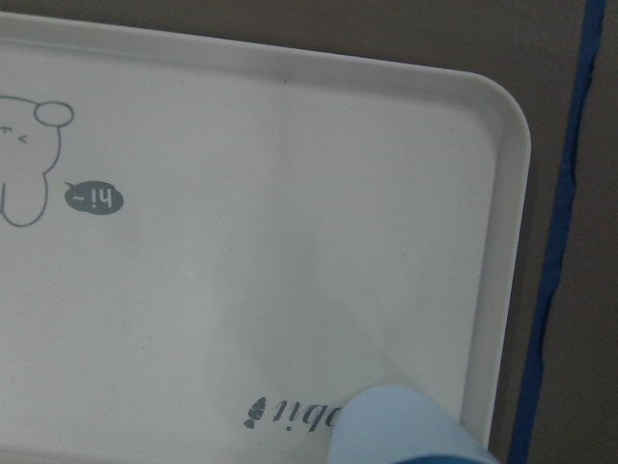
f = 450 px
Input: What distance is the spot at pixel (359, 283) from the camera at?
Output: The depth is 22.3 centimetres.
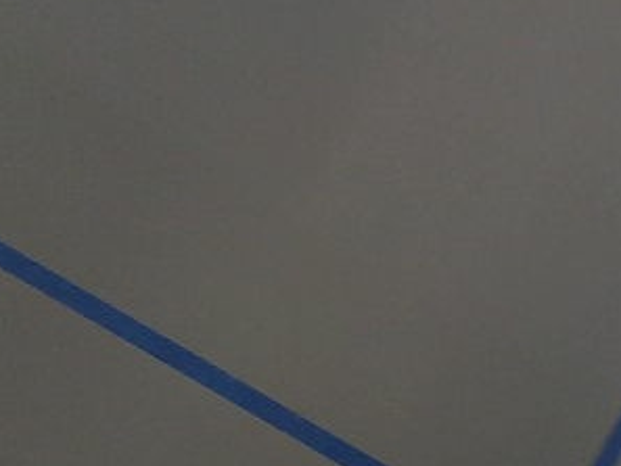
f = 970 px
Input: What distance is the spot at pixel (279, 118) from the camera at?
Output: The depth is 45.8 centimetres.
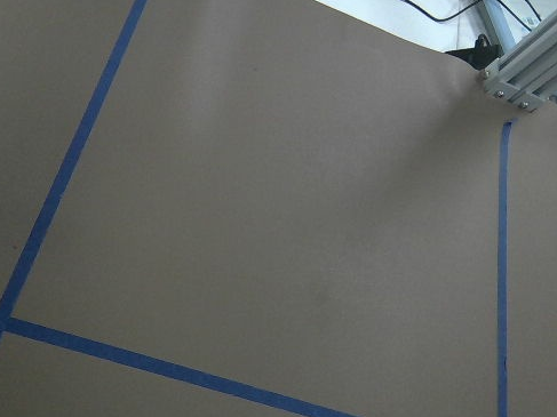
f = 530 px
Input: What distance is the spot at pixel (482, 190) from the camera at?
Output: The depth is 54.3 centimetres.
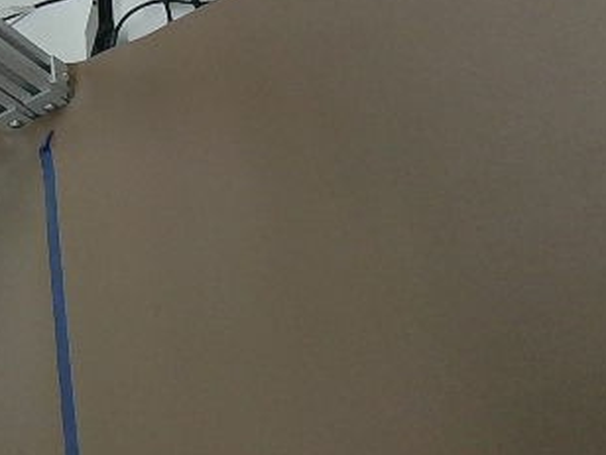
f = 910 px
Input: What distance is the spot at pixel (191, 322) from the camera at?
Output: The depth is 55.4 centimetres.
